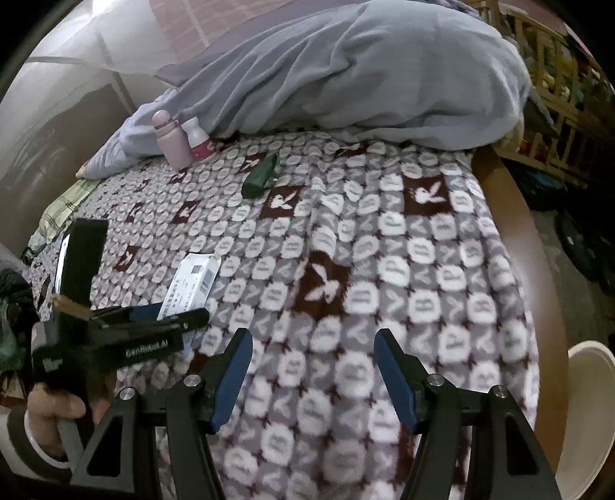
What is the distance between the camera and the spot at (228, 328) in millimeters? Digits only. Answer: 202
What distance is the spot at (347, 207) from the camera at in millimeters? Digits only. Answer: 240
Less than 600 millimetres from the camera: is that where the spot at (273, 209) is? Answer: yes
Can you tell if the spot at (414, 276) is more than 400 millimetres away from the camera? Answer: no
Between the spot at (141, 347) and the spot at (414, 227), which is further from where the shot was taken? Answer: spot at (414, 227)
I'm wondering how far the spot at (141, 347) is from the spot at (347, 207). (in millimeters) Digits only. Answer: 225
